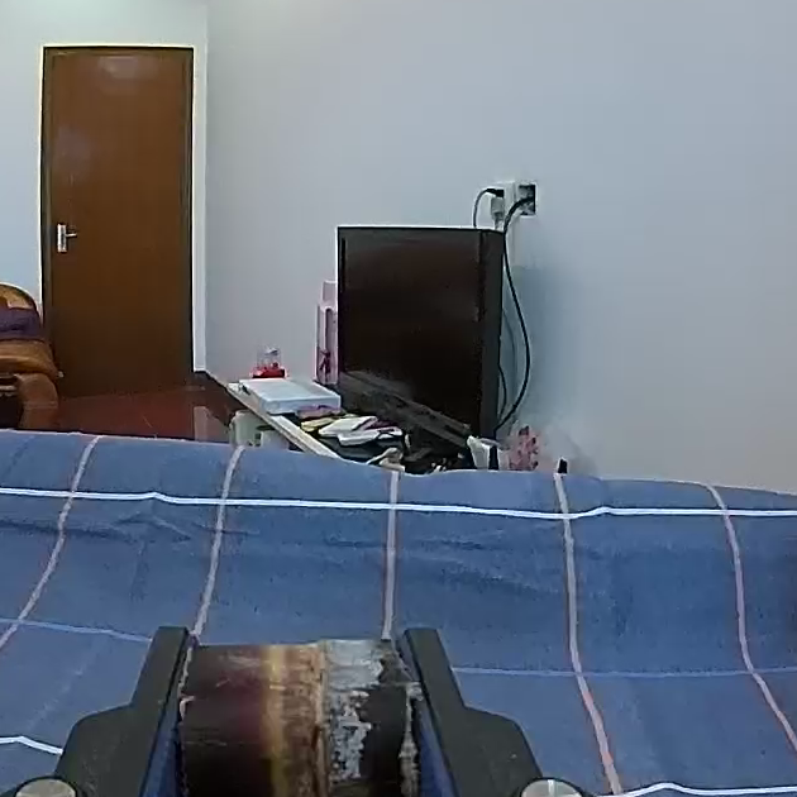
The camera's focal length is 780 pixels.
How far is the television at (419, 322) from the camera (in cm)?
184.7
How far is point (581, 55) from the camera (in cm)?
134.9
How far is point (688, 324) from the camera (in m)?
1.197
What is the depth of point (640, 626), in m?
0.335
